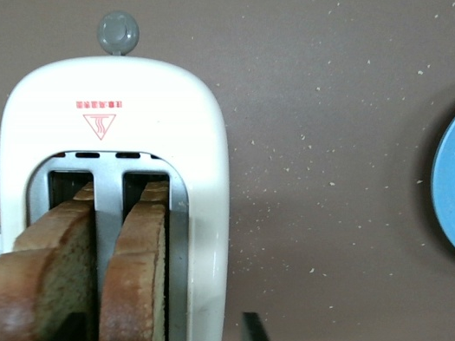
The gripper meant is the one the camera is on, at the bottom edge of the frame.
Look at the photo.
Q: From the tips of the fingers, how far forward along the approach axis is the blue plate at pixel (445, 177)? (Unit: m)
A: Roughly 0.154 metres ahead of the tips.
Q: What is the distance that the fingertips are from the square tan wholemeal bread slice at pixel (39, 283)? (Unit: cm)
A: 6.6 centimetres away.
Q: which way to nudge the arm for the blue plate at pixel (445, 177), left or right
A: I'd say right.
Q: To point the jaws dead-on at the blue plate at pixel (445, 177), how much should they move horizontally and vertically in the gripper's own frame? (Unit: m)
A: The gripper should go 0.253 metres to the right and 0.068 metres up.
